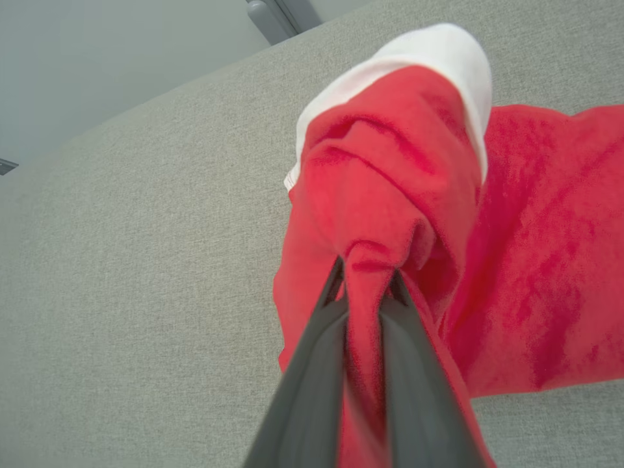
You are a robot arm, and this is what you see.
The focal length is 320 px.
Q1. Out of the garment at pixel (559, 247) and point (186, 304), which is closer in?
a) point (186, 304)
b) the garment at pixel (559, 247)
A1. b

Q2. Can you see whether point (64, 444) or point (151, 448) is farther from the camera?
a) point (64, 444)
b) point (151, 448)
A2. a

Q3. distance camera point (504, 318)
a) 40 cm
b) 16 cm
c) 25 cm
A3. b

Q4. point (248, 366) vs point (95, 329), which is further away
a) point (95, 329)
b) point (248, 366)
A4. a

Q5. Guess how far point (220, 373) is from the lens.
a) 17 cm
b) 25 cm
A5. b

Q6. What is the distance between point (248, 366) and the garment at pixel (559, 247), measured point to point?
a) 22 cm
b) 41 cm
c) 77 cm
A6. a

